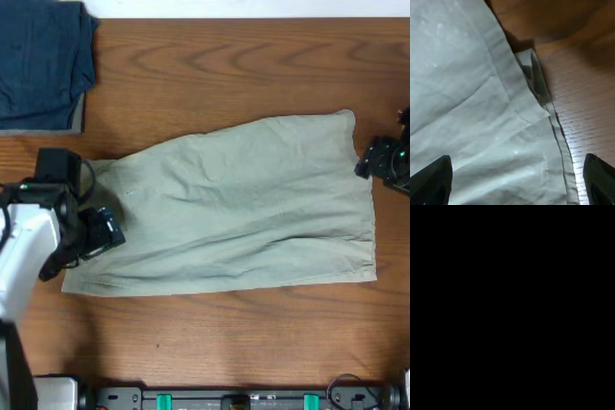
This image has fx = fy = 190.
Measured against the claw, the shorts at [438, 85] lies left.
Seen from the wrist camera, the shorts at [438, 85] sits off the gripper axis vertically, at 1.0cm up.
